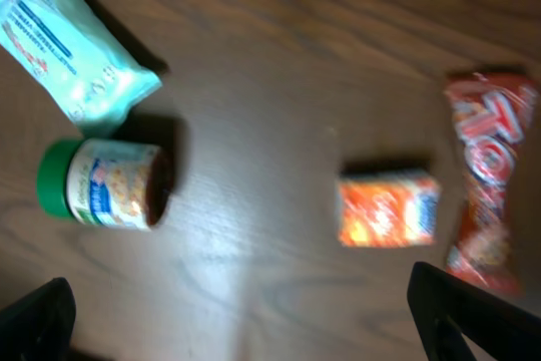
If some code reports x(the red snack packet seen at (x=492, y=96)) > x(the pale green plastic wipes packet seen at (x=51, y=33)) for this photo, which way across the image, right or left, does its x-axis run?
Answer:
Right.
When swapping the red snack packet seen at (x=492, y=96) and the pale green plastic wipes packet seen at (x=51, y=33), which object travels toward the left of the frame: the red snack packet seen at (x=492, y=96) or the pale green plastic wipes packet seen at (x=51, y=33)?
Answer:
The red snack packet.
